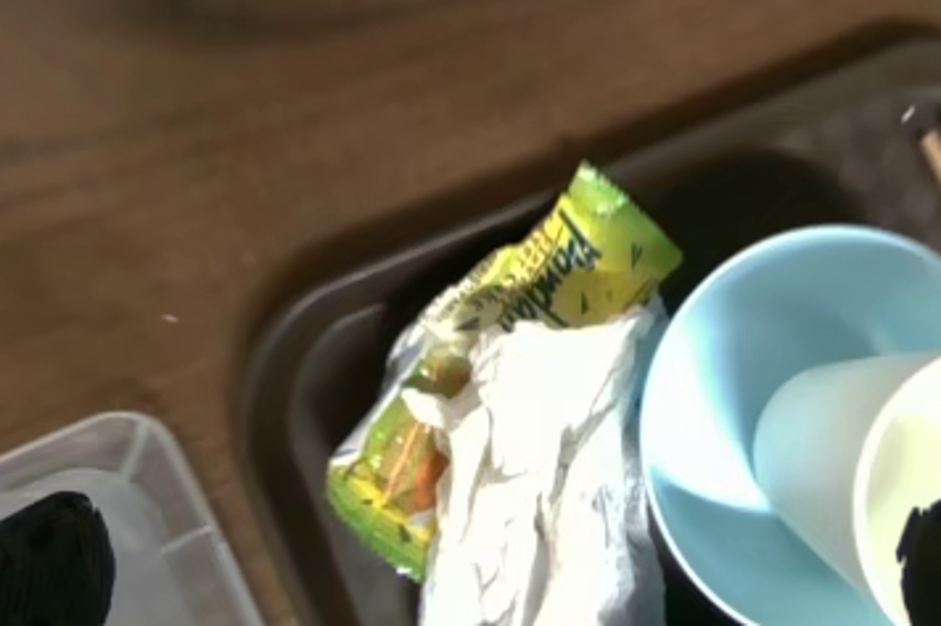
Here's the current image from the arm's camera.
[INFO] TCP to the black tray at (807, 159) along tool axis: 21.3 cm
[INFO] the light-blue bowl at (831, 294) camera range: 28.4 cm
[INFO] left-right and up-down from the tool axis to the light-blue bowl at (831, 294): Right: 10.7 cm, down: 6.8 cm
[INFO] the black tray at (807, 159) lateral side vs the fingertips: Right
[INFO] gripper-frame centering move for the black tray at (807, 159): Right: 10.5 cm, down: 3.4 cm
